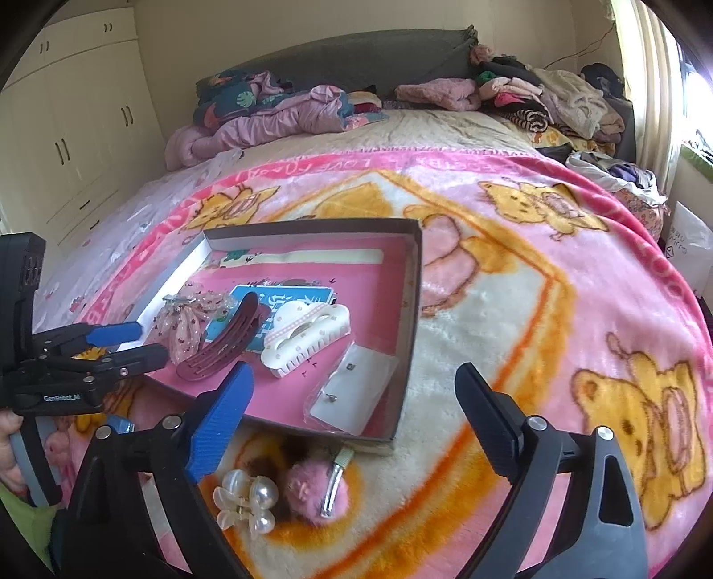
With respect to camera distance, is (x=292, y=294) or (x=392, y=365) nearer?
(x=392, y=365)

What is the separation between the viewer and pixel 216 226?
1.457 feet

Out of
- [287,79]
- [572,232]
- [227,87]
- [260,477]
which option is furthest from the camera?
[287,79]

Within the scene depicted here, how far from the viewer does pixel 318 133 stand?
1.038 meters

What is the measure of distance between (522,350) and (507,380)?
32 mm

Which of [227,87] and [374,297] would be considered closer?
[374,297]

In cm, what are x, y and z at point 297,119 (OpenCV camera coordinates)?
(-25.6, -79.7, 105.8)

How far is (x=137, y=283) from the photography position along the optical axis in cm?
35.3

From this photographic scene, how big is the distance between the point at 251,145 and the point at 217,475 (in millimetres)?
1363

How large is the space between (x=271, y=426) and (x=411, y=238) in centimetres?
22.9

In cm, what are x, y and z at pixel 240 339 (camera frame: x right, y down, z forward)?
(-10.2, 4.2, 23.0)

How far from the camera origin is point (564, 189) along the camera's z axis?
36.7 centimetres

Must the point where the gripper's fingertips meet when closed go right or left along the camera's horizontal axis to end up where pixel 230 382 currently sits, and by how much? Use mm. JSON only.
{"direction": "left", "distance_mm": 49}

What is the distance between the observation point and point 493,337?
19.8 centimetres

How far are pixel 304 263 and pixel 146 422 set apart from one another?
246mm

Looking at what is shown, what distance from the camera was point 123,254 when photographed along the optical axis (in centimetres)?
47.7

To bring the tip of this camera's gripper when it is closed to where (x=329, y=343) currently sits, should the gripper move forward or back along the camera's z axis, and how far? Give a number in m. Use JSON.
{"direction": "forward", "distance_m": 0.086}

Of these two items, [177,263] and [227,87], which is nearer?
[177,263]

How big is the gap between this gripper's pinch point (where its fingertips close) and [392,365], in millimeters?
65

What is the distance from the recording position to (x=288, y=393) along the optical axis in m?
0.194

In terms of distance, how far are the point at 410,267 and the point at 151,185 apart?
1.483 m

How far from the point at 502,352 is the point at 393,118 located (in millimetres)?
1251

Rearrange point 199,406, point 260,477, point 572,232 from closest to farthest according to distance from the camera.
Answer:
point 199,406 → point 260,477 → point 572,232

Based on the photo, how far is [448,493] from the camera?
0.407 feet

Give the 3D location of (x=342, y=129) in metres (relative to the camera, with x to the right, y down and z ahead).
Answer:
(-0.048, -0.671, 0.984)

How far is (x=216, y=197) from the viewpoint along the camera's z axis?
21.32 inches

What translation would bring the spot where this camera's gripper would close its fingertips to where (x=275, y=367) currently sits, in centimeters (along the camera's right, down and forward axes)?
(-5.7, 1.7, 5.7)
